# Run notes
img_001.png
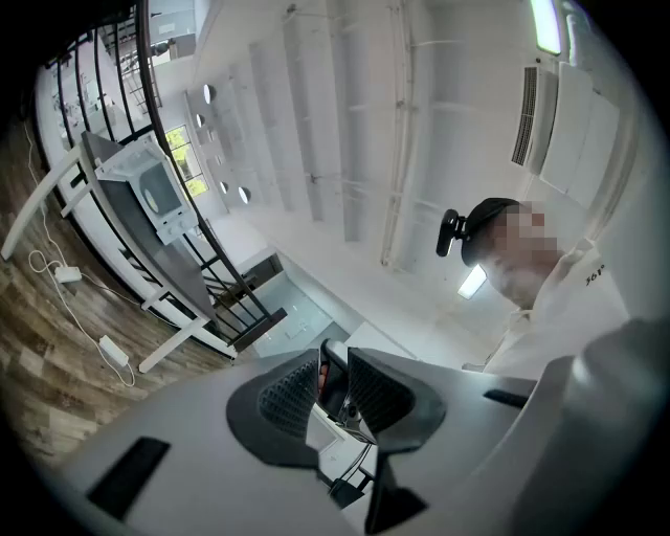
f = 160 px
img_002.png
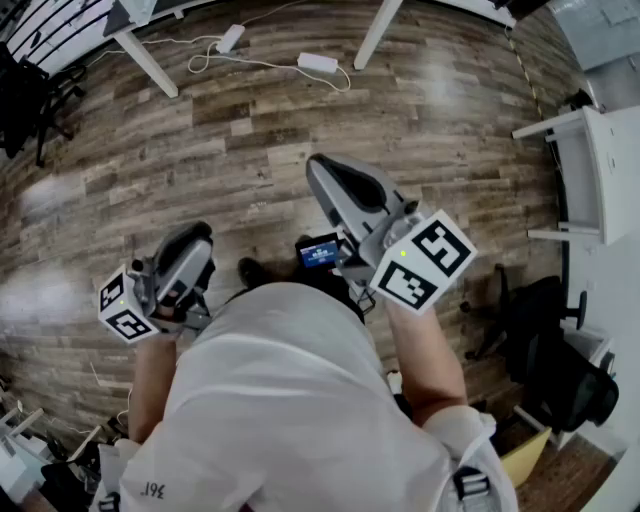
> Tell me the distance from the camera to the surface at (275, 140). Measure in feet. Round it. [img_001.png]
12 feet
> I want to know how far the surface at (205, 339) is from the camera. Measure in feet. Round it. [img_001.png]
6 feet
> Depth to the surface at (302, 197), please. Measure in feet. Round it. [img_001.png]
15 feet
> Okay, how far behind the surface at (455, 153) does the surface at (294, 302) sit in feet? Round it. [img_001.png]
13 feet
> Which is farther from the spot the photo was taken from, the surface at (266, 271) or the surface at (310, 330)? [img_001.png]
the surface at (266, 271)
